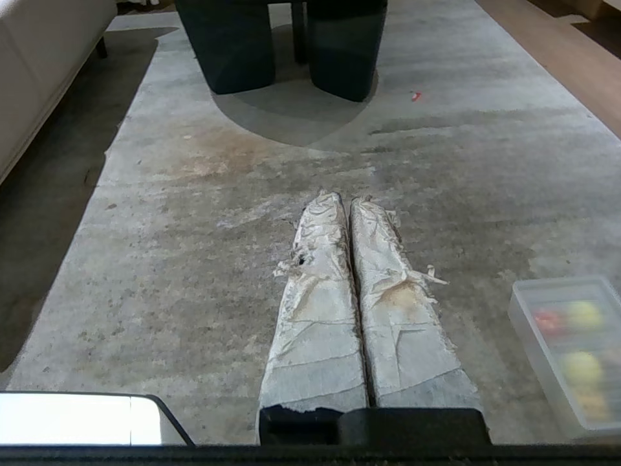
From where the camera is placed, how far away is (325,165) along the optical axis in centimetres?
114.4

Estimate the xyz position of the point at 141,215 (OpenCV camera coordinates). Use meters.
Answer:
(-0.427, -0.045, 1.049)

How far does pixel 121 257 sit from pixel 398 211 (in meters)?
0.653

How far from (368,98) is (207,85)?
23.08 inches

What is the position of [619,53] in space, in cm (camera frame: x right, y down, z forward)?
(119.0, -69.2, 158.6)

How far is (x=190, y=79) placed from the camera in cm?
155.0

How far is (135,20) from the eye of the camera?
2025 mm

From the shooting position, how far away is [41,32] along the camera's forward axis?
45.50 inches

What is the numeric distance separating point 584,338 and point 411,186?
50.4cm

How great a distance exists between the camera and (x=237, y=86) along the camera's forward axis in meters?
1.470

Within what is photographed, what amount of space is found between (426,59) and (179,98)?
0.945 meters

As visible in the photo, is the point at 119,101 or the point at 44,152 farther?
the point at 119,101

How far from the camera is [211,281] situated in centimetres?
89.6

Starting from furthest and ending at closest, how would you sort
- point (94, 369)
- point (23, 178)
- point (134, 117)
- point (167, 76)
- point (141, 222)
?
point (167, 76) → point (134, 117) → point (23, 178) → point (141, 222) → point (94, 369)

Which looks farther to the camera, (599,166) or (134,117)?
(134,117)

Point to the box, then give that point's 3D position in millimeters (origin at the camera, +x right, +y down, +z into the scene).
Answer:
(599, 355), at (518, 220, 736)

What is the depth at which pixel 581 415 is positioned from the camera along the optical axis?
671mm

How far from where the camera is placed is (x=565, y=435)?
2.123 feet
